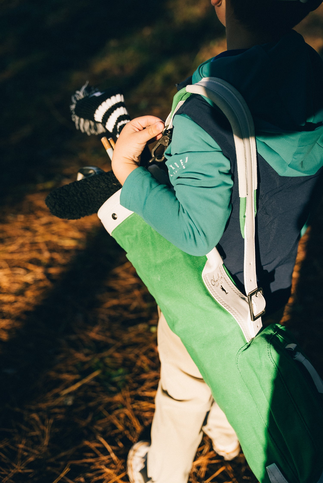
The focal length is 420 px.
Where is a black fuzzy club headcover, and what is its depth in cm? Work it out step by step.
Position in the image: (83, 196)
Edge pixels: (50, 209), (118, 181)
Apparent size = sqrt((118 - 50)**2 + (209 - 181)**2) = 74 px
Physical size ~ 13.2 cm
Depth = focal length * physical size / apparent size = 420 * 13.2 / 74 = 74.9 cm
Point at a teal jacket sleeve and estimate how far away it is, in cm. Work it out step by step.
Position in the image: (189, 193)
Edge pixels: (180, 248), (191, 120)
Apparent size = sqrt((191 - 180)**2 + (248 - 120)**2) = 128 px
Physical size ~ 19.2 cm
Depth = focal length * physical size / apparent size = 420 * 19.2 / 128 = 63.0 cm
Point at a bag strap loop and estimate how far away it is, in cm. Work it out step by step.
Position in the image: (244, 172)
Edge pixels: (225, 81), (263, 313)
Apparent size = sqrt((263 - 225)**2 + (313 - 81)**2) = 235 px
Physical size ~ 34.1 cm
Depth = focal length * physical size / apparent size = 420 * 34.1 / 235 = 60.9 cm
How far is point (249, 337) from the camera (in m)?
0.715
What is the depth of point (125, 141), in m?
0.696
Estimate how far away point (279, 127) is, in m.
0.612
